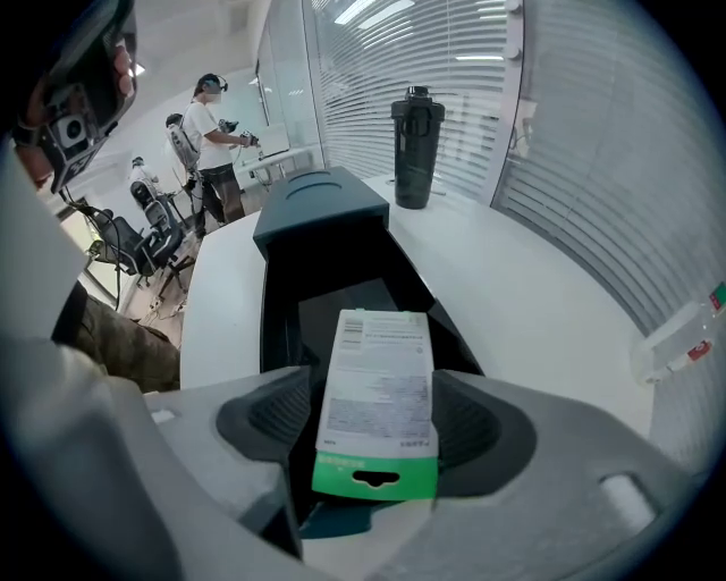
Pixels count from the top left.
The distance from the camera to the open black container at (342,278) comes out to 208 millimeters.
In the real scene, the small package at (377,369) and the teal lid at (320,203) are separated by 188 millimeters, point to point.
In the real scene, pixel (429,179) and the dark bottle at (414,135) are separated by 84 millimeters, point to point.
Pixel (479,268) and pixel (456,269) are 35 millimeters apart.
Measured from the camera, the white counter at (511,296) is 173 millimeters away.
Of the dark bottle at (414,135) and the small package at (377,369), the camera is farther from the dark bottle.
